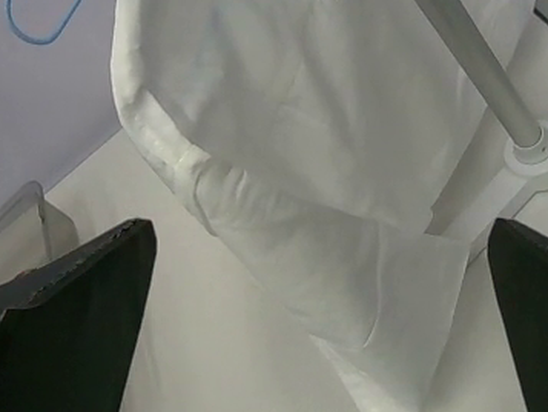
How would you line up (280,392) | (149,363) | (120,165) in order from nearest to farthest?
(280,392) < (149,363) < (120,165)

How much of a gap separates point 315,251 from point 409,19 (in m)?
0.177

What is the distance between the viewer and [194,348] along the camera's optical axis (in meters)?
0.678

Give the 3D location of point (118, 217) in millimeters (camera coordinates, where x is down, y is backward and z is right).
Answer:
(15, -883, -219)

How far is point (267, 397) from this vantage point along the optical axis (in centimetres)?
59.0

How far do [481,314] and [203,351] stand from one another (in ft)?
1.014

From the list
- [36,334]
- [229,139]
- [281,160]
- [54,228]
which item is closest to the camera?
[36,334]

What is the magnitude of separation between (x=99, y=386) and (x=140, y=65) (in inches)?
6.91

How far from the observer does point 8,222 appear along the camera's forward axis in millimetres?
944

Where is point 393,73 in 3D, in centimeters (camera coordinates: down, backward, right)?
(-8.8, -38.7, 7.9)

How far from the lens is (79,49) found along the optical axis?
900mm

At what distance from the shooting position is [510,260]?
0.132 m

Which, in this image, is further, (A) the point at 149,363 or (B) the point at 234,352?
(A) the point at 149,363

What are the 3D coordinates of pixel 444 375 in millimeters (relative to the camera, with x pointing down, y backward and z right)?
(138, -490, 139)

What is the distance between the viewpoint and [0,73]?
893 mm

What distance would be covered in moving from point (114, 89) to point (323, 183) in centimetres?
13.2

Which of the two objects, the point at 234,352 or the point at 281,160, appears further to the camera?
the point at 234,352

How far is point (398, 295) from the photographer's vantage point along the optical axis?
0.386 meters

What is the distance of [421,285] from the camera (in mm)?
408

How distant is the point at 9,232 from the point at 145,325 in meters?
0.333

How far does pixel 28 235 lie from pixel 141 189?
0.689 ft

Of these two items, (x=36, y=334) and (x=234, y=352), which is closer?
(x=36, y=334)

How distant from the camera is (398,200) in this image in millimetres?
395
